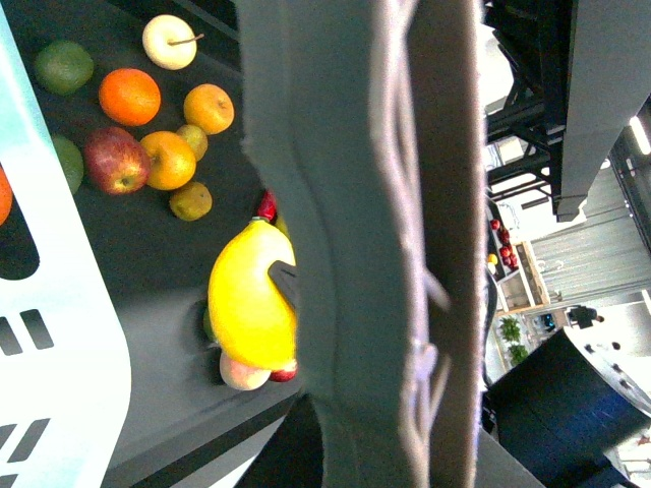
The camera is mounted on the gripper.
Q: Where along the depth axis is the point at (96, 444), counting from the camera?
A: 8.2 inches
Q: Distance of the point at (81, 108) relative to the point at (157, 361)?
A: 13.5 inches
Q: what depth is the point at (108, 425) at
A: 8.4 inches
